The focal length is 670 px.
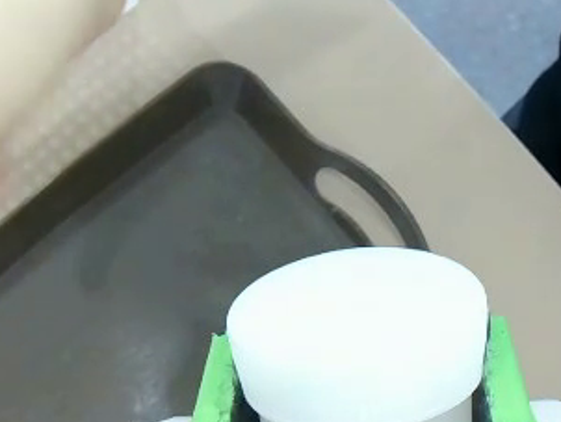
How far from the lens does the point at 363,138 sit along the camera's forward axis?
44.8cm

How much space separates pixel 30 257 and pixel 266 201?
15.7cm

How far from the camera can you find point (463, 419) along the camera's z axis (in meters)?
0.12

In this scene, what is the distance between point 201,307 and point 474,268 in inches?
7.07

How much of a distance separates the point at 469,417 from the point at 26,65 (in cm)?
14.5

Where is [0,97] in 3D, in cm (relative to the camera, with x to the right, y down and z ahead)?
(-7.8, -3.1, 17.6)

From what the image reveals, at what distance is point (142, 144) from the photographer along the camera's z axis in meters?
0.42

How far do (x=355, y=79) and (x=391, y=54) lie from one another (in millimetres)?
33

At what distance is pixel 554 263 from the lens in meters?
0.44

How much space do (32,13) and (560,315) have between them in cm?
38.4

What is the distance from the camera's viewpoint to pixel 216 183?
1.419 feet

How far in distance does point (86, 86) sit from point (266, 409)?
0.37m

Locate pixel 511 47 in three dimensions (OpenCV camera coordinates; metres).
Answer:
(0.522, -0.376, 1.443)

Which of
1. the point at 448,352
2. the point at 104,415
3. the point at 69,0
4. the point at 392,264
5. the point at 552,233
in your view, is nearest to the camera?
the point at 448,352

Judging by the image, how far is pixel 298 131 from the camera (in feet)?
1.36

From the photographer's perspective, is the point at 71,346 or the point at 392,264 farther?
the point at 71,346

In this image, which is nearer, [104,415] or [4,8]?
[4,8]

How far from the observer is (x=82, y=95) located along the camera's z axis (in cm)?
44.6

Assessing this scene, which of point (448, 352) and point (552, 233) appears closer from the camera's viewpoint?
point (448, 352)

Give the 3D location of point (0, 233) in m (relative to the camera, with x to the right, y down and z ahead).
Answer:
(-0.173, 0.013, 0.393)

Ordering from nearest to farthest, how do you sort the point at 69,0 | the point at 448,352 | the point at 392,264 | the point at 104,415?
the point at 448,352 → the point at 392,264 → the point at 69,0 → the point at 104,415

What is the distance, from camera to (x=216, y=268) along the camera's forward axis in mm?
420

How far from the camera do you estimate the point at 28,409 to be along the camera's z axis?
0.39m
